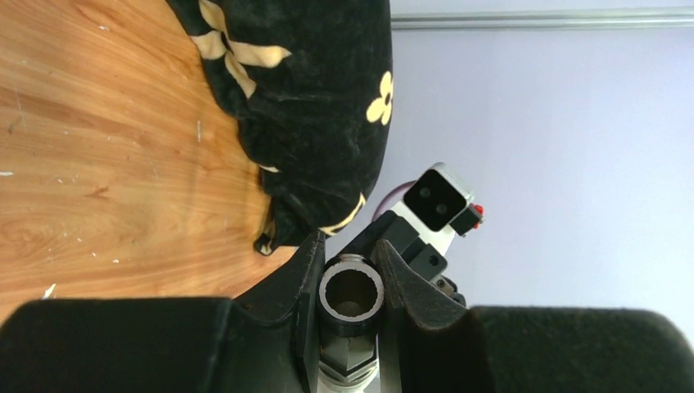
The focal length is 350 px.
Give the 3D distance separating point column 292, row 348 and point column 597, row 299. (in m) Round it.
0.88 m.
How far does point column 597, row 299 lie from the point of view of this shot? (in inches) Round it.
29 in.
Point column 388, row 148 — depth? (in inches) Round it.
34 in.
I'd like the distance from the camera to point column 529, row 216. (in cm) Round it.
79 cm.
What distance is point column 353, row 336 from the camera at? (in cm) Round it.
11 cm.
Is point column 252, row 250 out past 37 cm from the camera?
Yes.
